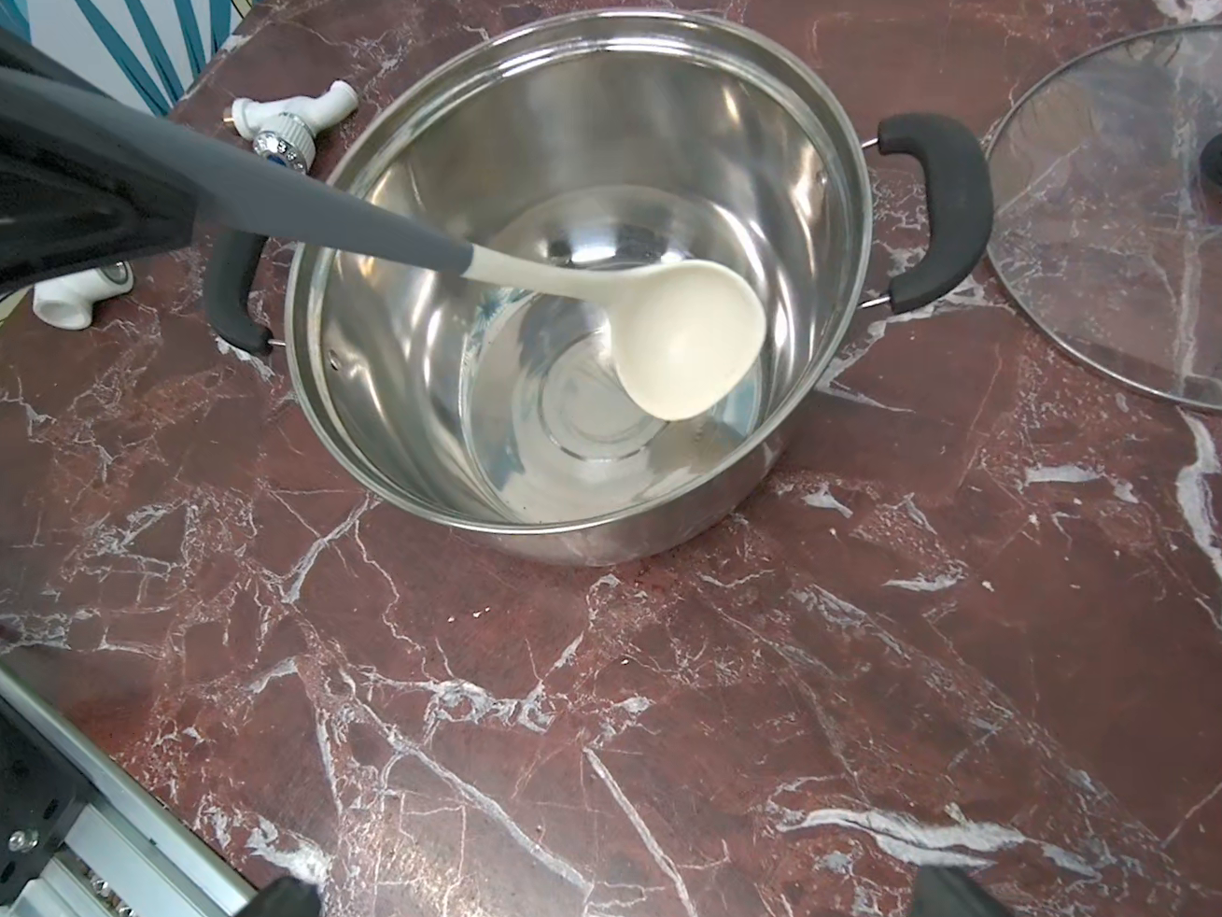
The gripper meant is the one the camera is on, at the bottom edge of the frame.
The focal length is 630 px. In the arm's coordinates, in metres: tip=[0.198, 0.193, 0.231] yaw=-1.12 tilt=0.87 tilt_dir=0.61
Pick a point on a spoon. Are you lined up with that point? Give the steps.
Spoon: pixel (682, 310)
Where the gripper would land if lowered straight down: (697, 845)
Error right in the image ≈ 0.007 m, after correcting for the viewing angle (in raw pixels, the point is left of the landing spot)
Error up in the image ≈ 0.223 m
Image right, in the arm's axes = (cos(yaw), sin(yaw)) = (cos(-1.12), sin(-1.12)) = (0.436, -0.900)
Image up, in the arm's axes = (-sin(yaw), cos(yaw)) = (0.900, 0.436)
Move = error right · image right + error up · image up = 0.007 · (0.436, -0.900) + 0.223 · (0.900, 0.436) = (0.204, 0.091) m
Target = tip + move = (0.198, 0.193) + (0.204, 0.091) = (0.402, 0.284) m
Length of the move = √(0.204² + 0.091²) = 0.223 m
Lined up (within 0.02 m)? 0.223 ≥ 0.02, so no
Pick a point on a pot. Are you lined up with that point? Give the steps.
Pot: pixel (626, 135)
Where the gripper would land if lowered straight down: (697, 845)
Error right in the image ≈ -0.019 m
Error up in the image ≈ 0.331 m
Image right, in the arm's axes = (cos(yaw), sin(yaw)) = (cos(-1.12), sin(-1.12)) = (0.436, -0.900)
Image up, in the arm's axes = (-sin(yaw), cos(yaw)) = (0.900, 0.436)
Move = error right · image right + error up · image up = -0.019 · (0.436, -0.900) + 0.331 · (0.900, 0.436) = (0.290, 0.161) m
Target = tip + move = (0.198, 0.193) + (0.290, 0.161) = (0.488, 0.354) m
Length of the move = √(0.290² + 0.161²) = 0.332 m
Lined up (within 0.02 m)? 0.332 ≥ 0.02, so no
